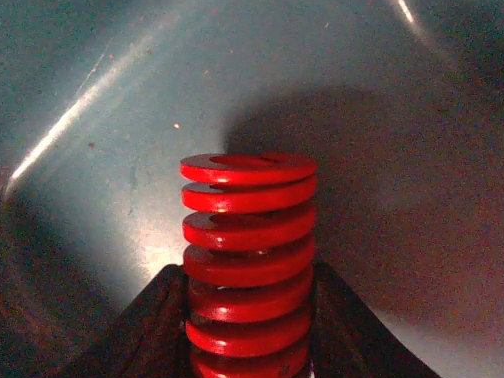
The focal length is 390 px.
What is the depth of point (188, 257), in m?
0.080
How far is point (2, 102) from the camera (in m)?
0.091
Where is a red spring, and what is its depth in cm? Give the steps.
Pixel: (248, 255)
Endpoints: (185, 271), (312, 271)
Size in pixels = 312 - 185 = 127 px
True size ~ 2.7 cm
Distance from the camera = focal length * true size / size in pixels = 390 * 2.7 / 127 = 8.3 cm
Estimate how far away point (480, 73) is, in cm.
8.6
